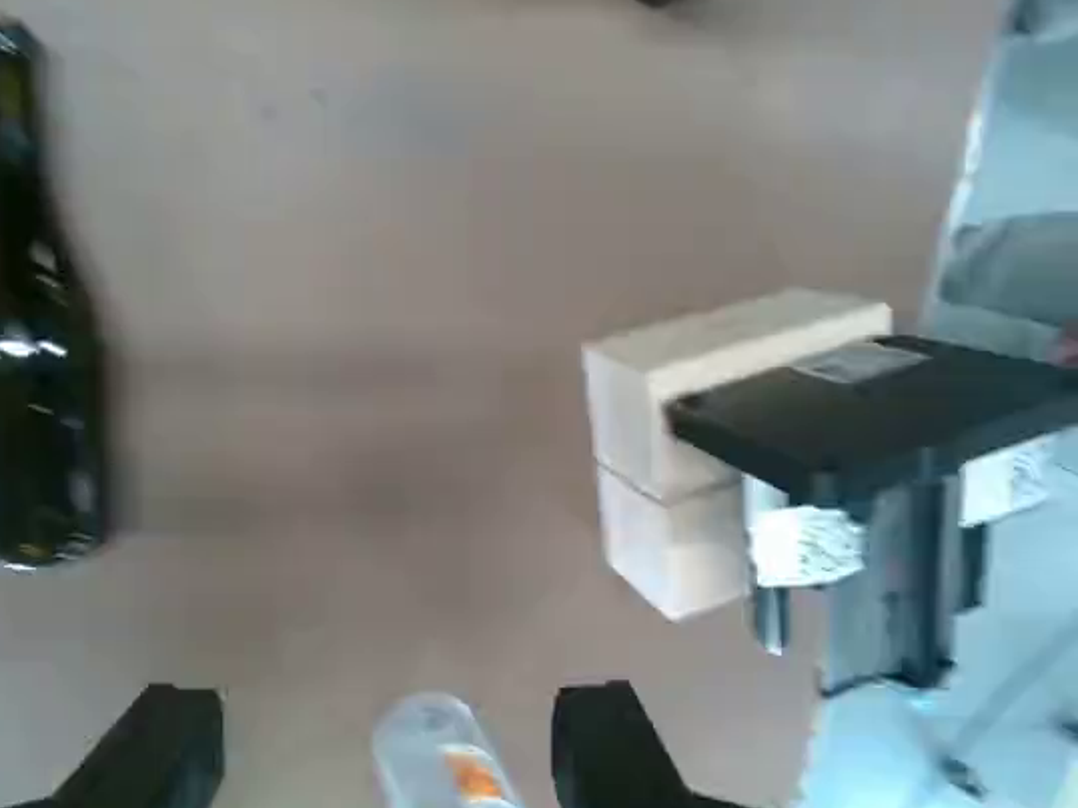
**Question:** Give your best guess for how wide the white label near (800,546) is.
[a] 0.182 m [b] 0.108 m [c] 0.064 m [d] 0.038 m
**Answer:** c

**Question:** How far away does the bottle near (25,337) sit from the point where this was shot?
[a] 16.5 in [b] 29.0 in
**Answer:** a

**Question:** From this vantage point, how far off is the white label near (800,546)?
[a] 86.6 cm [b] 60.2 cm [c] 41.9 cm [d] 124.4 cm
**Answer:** c

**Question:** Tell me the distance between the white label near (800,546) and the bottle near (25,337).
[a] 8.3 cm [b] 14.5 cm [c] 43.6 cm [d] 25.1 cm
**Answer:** c

